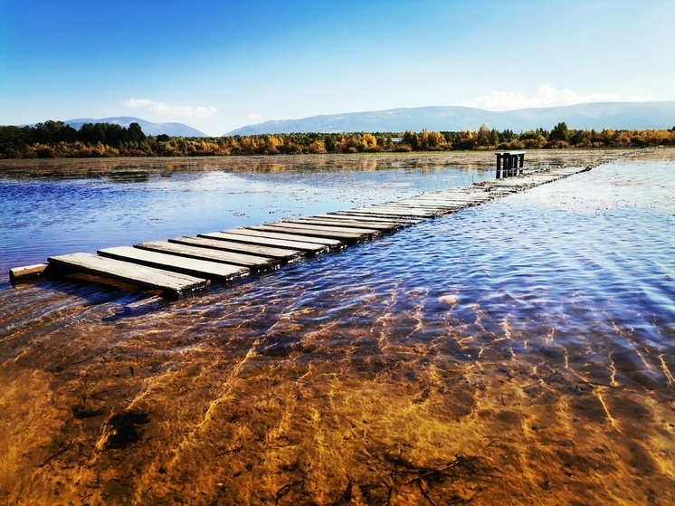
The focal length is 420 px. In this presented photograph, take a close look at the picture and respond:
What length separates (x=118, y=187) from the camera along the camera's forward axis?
25859 millimetres

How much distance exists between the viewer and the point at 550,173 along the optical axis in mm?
26328

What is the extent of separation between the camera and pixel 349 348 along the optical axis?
410cm

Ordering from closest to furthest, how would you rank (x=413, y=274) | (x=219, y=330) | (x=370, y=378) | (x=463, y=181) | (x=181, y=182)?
(x=370, y=378), (x=219, y=330), (x=413, y=274), (x=463, y=181), (x=181, y=182)

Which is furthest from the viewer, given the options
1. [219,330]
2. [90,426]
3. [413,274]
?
[413,274]

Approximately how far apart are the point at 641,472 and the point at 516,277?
395 cm

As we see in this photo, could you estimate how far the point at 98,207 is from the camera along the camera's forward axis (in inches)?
667

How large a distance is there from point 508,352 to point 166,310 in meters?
3.94

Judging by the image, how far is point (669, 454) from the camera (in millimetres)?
2547

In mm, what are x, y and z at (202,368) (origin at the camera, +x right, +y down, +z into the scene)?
(-1199, 1026, 3752)

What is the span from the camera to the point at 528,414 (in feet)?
9.78

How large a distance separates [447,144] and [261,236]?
73.3 m

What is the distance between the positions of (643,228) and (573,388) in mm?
8177

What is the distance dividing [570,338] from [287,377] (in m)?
2.76

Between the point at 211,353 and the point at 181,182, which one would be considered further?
the point at 181,182

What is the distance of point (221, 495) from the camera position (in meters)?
2.34

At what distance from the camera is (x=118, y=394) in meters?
3.37

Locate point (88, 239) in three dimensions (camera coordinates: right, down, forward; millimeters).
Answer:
(-6413, -349, 10891)

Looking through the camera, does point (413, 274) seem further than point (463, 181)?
No

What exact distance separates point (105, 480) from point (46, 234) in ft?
37.0

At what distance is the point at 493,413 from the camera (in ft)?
9.85

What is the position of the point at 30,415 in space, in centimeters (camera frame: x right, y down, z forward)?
(-229, 121, 315)

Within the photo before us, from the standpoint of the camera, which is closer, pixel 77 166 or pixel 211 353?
pixel 211 353
